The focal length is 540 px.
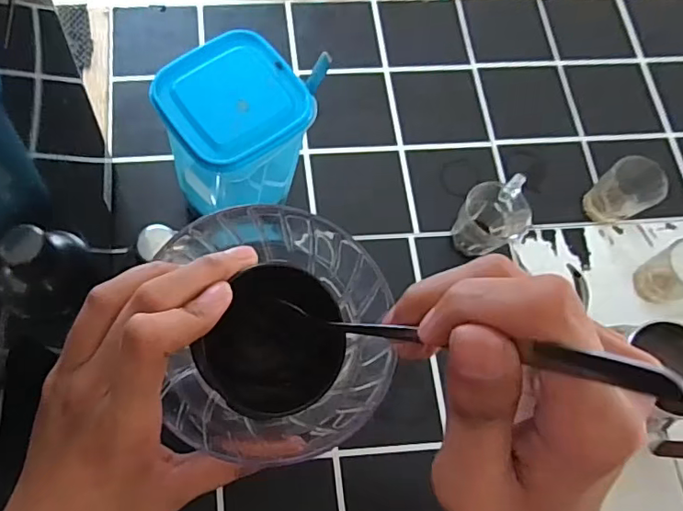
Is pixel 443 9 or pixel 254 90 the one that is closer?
pixel 254 90

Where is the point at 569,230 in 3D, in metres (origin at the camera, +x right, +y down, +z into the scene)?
(0.224, -0.022, 0.591)

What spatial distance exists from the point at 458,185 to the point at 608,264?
163 mm

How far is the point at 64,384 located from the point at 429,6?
0.61 m

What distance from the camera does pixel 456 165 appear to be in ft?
1.96

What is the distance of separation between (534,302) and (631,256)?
49.4 cm

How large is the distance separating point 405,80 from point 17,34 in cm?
38.8

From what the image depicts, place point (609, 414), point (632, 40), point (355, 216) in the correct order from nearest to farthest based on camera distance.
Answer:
point (609, 414) → point (355, 216) → point (632, 40)

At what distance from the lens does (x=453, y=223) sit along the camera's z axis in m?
0.55

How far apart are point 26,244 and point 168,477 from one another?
26.4 centimetres

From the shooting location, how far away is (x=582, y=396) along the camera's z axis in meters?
0.15

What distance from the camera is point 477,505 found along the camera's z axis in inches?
6.66

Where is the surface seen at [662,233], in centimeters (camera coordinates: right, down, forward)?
(32.0, -1.8, 61.2)

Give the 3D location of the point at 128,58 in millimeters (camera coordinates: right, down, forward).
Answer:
(-236, -216, 578)

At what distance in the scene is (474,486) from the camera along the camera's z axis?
0.17m

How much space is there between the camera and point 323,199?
548mm

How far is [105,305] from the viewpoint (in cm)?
20.4

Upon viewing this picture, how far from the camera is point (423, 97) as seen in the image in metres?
0.62

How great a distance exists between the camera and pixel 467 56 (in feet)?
2.15

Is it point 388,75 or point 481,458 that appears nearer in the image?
point 481,458

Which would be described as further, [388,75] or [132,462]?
[388,75]

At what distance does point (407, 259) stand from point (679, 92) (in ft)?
1.56

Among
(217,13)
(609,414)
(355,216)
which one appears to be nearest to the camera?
(609,414)
